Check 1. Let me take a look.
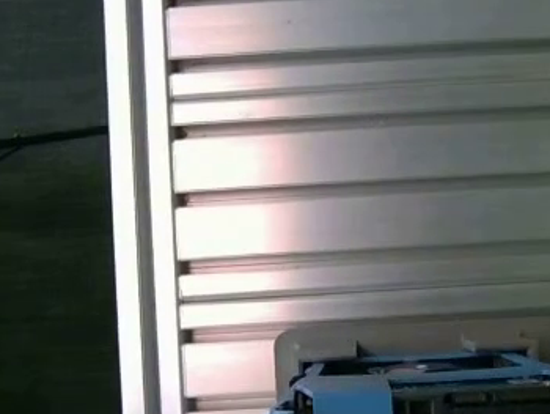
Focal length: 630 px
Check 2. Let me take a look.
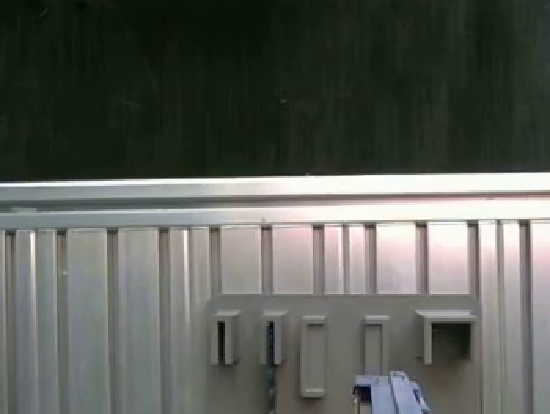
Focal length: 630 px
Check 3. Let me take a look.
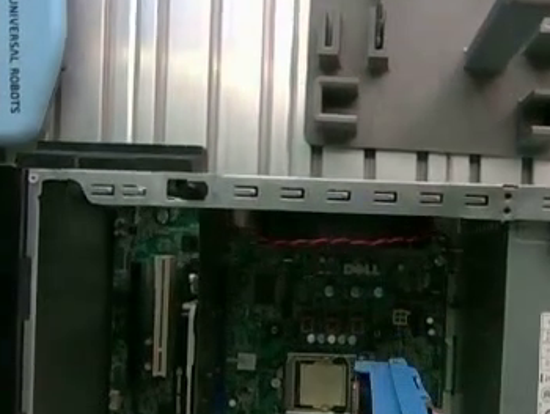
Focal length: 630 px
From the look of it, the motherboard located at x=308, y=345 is 44.5 cm from the camera.
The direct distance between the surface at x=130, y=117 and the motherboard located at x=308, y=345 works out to 21.4 cm.
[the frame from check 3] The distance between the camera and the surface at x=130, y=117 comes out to 49.0 cm.
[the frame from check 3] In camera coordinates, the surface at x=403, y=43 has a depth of 46.4 cm.
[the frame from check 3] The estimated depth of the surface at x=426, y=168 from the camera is 46.3 cm.
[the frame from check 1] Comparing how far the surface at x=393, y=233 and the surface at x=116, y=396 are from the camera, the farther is the surface at x=116, y=396.
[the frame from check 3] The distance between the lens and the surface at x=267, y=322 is 45.1 cm.
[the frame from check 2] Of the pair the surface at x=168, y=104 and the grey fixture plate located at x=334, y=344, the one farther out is the surface at x=168, y=104.
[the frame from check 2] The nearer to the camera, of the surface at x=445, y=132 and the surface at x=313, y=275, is the surface at x=313, y=275.
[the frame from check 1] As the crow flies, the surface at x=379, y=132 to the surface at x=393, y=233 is 6.0 cm.
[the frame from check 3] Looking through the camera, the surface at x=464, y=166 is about 45.6 cm away.
